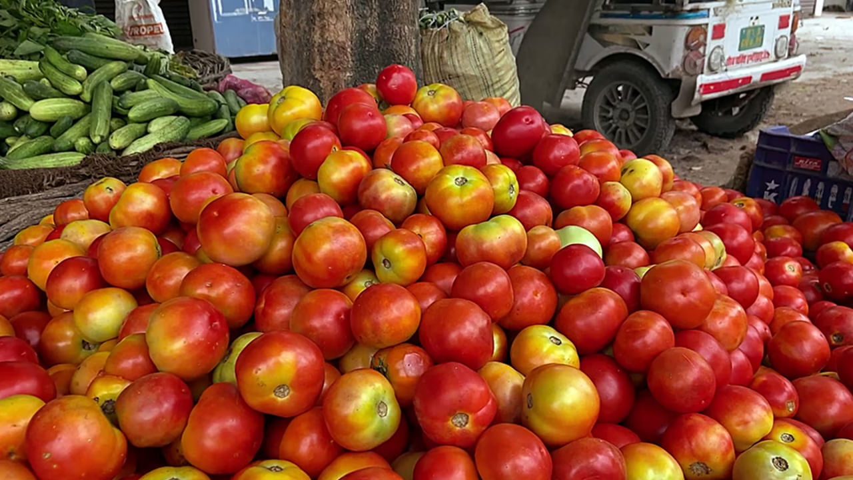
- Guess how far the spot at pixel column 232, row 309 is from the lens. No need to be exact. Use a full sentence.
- The spot at pixel column 232, row 309 has a depth from the camera of 79 cm.
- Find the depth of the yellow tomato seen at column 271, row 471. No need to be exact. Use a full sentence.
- The distance between the lens and the yellow tomato seen at column 271, row 471 is 71 cm.
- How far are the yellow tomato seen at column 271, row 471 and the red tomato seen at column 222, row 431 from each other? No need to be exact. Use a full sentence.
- Between the yellow tomato seen at column 271, row 471 and the red tomato seen at column 222, row 431, the distance is 5 cm.
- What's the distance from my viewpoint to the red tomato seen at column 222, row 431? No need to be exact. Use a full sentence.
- The red tomato seen at column 222, row 431 is at a depth of 72 cm.
